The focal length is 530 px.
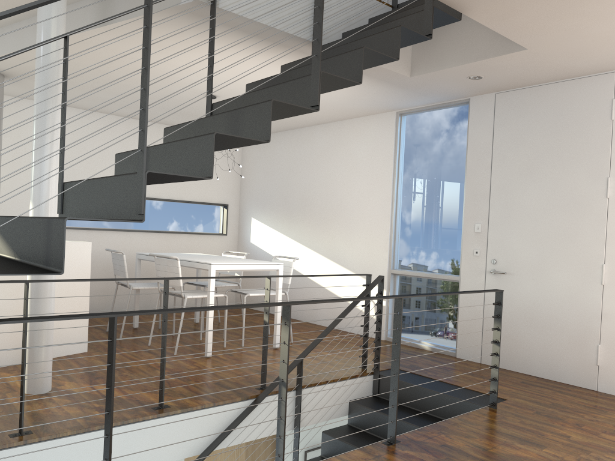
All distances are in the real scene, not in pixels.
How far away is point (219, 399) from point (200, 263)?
53.4 inches

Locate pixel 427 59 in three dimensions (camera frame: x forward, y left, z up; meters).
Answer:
(3.89, -0.88, 1.35)

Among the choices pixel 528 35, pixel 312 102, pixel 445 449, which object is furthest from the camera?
pixel 528 35

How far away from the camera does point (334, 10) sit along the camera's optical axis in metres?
3.47

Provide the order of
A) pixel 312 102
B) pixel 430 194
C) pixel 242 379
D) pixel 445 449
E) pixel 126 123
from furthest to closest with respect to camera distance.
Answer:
pixel 126 123, pixel 430 194, pixel 242 379, pixel 445 449, pixel 312 102

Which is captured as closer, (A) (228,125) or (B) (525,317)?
(A) (228,125)

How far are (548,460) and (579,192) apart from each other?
2076 mm

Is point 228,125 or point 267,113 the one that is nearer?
point 267,113

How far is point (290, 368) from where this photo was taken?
3321 millimetres

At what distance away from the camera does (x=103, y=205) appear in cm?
201

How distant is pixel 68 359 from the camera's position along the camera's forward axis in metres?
3.82

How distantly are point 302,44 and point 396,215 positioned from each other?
2153 millimetres

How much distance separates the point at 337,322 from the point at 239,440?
972 mm

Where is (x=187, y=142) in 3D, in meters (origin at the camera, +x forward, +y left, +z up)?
(2.04, 0.46, 0.39)

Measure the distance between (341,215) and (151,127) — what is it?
2.49 metres

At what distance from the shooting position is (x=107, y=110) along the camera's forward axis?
5686mm

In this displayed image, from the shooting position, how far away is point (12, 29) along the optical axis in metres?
3.86

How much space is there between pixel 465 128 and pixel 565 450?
2.83 metres

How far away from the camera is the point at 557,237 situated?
389cm

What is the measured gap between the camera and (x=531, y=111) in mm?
4055

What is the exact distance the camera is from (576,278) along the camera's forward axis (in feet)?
12.4

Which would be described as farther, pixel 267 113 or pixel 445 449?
pixel 445 449

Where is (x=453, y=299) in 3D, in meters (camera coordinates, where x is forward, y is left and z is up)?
(4.65, -1.28, -0.48)
